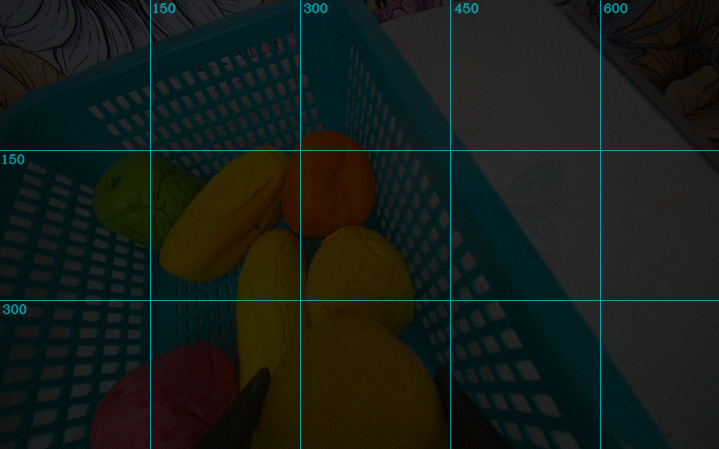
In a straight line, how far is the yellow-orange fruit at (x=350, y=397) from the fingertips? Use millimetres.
around 26 millimetres
